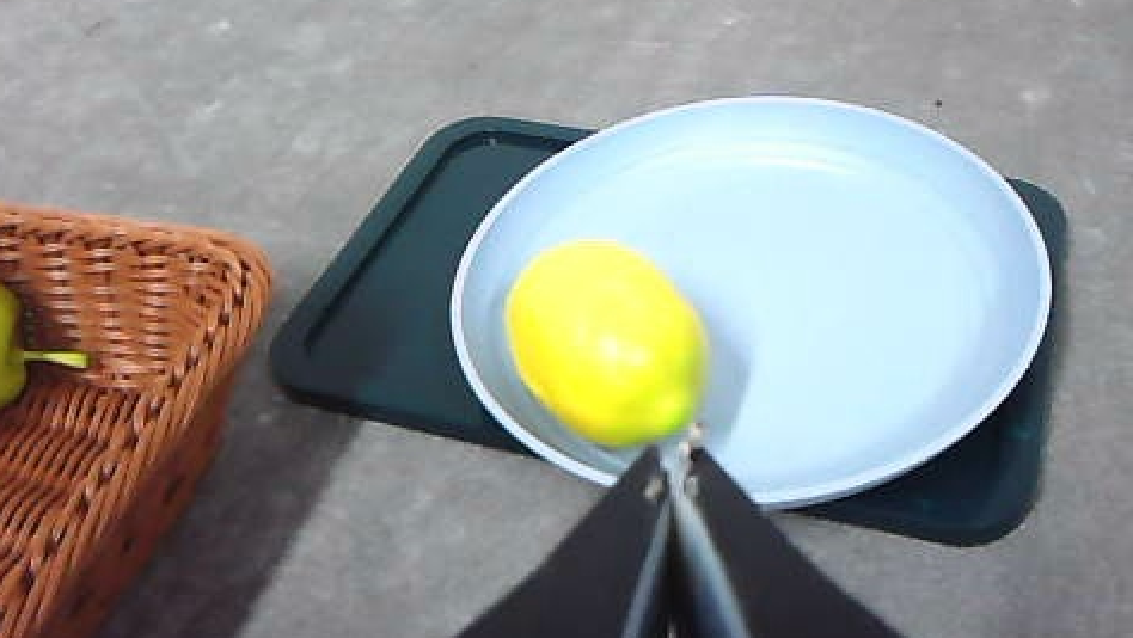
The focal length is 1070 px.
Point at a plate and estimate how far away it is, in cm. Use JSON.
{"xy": [847, 268], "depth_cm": 38.7}
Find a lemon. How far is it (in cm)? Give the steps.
Location: (603, 342)
Opposite edges: (528, 265), (687, 424)
Apparent size = √((687 - 528)² + (424 - 265)²) = 225 px
Physical size ≈ 7.0 cm
Depth = focal length × physical size / apparent size = 1070 × 7.0 / 225 = 33.3 cm
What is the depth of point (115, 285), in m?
0.365
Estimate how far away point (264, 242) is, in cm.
45.0
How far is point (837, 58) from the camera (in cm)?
50.9
